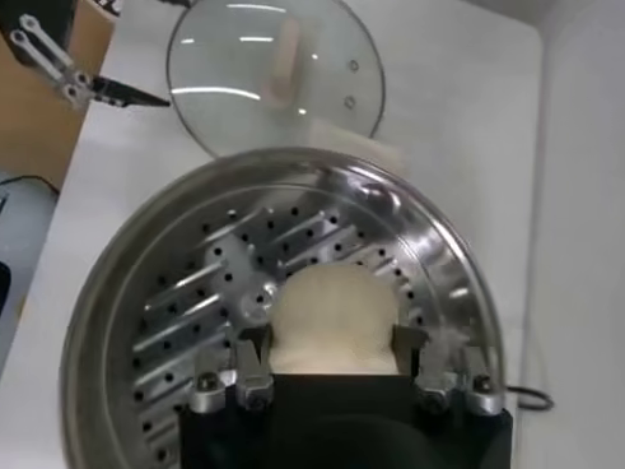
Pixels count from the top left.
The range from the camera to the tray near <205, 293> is 34 centimeters.
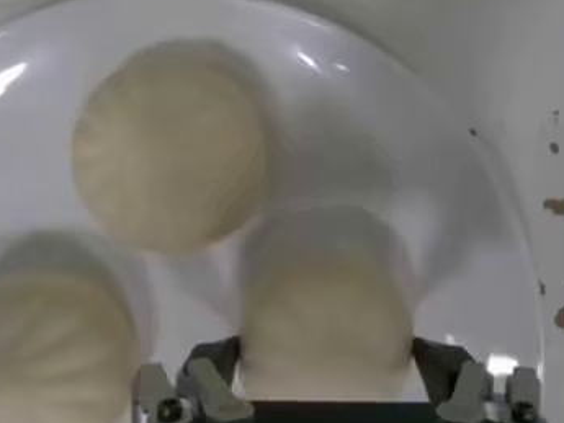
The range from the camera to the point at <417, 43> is 25 centimeters.
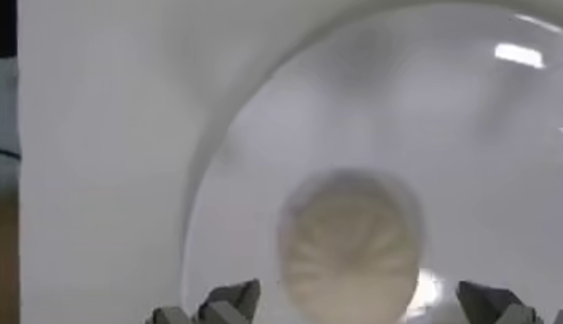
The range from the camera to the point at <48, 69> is 33 centimeters.
